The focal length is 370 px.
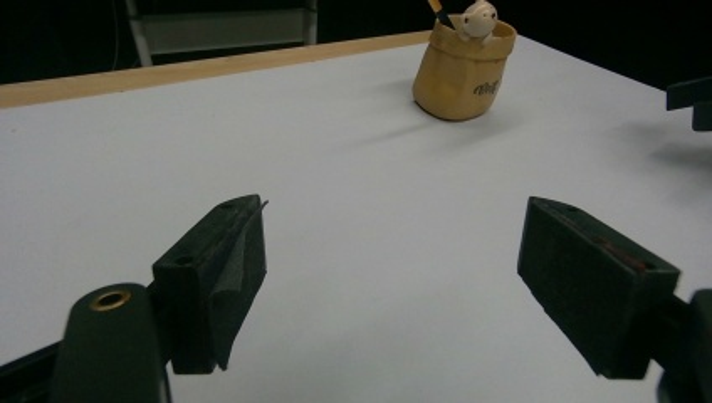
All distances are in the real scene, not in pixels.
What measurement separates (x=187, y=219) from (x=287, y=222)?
6.0 centimetres

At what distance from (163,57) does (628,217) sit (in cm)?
170.7

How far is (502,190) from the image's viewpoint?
27.8cm

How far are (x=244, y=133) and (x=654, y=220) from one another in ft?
1.064

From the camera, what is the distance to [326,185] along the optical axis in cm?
25.9

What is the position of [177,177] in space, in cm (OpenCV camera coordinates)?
(-12.3, -1.7, 24.8)

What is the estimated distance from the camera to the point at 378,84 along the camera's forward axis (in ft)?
1.308

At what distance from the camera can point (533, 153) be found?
325 mm

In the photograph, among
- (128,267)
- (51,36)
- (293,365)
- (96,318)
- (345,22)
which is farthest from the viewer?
(345,22)

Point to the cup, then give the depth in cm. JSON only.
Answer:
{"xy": [462, 71], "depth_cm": 31.8}

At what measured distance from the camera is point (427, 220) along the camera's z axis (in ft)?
0.800

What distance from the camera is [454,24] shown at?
12.33 inches

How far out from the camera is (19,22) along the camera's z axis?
1202mm

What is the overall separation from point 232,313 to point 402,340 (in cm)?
11.7

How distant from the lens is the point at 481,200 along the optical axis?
0.875 ft

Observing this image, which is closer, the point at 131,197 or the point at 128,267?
the point at 128,267

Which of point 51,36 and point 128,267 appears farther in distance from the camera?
point 51,36

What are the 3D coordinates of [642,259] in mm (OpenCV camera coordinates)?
(54, 11, 68)
